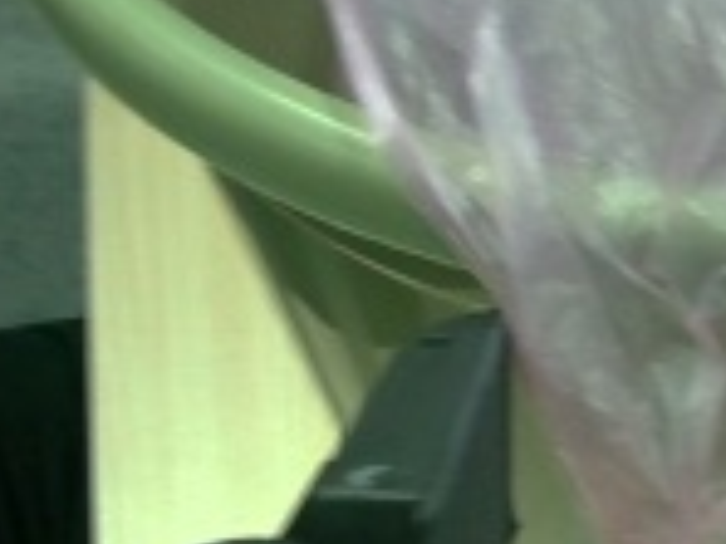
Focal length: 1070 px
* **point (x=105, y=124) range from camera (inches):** 16
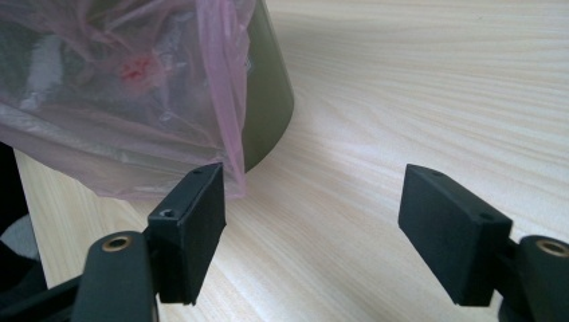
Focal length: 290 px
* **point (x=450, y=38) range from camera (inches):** 9
